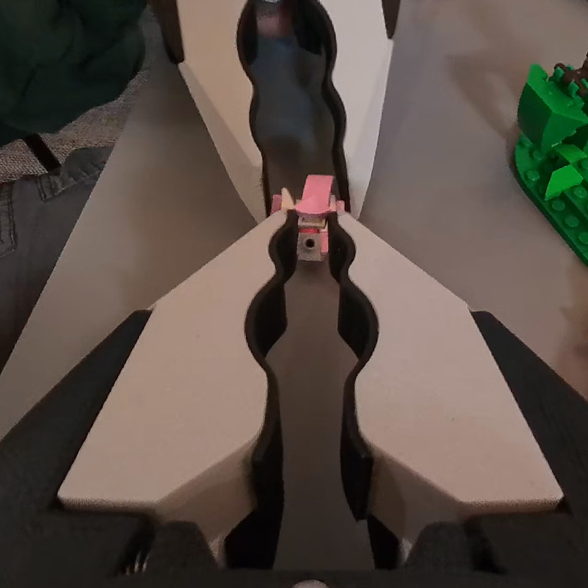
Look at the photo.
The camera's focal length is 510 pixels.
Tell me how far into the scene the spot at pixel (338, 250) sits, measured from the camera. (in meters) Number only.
0.122
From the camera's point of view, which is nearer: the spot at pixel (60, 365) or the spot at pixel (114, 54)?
spot at pixel (60, 365)
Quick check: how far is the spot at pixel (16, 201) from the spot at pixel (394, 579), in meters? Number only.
0.347
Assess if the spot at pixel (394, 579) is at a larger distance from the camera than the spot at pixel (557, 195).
No.
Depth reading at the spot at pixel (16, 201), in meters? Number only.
0.331
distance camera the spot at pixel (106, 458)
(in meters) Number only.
0.072
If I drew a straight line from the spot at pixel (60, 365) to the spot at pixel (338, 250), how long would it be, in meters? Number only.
0.115
